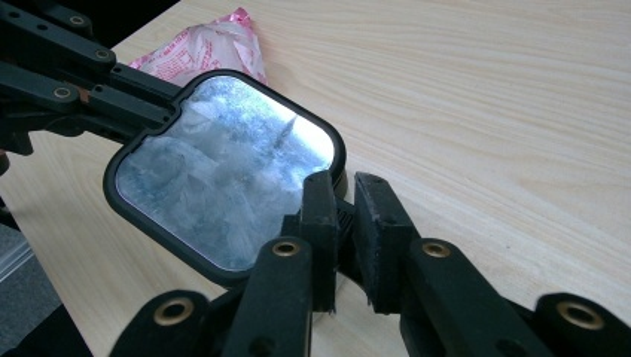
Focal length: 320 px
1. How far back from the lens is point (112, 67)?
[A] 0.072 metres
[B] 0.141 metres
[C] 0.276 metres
B
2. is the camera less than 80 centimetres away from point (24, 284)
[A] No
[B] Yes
A
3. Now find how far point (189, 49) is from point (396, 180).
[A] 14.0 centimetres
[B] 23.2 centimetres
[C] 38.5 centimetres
B
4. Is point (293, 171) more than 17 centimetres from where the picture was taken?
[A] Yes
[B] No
B
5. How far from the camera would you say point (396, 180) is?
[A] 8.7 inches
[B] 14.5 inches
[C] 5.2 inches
A
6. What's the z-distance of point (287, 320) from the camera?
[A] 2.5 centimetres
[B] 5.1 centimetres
B
